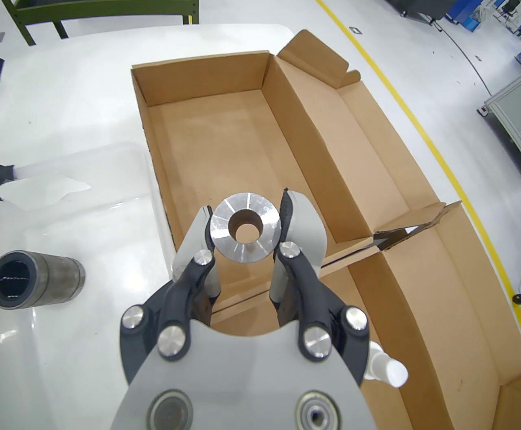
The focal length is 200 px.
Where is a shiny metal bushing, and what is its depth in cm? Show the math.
Position in the image: (239, 209)
Edge pixels: (210, 227), (280, 227)
Size in pixels = 280 - 210 = 70 px
Physical size ≈ 3.8 cm
Distance from the camera = focal length × physical size / size in pixels = 200 × 3.8 / 70 = 10.9 cm
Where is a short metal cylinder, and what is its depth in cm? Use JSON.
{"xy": [53, 282], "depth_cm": 17.1}
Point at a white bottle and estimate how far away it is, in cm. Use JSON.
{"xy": [382, 367], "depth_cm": 11.6}
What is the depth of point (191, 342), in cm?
5.7
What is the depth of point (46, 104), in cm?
28.2
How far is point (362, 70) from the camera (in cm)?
143.3
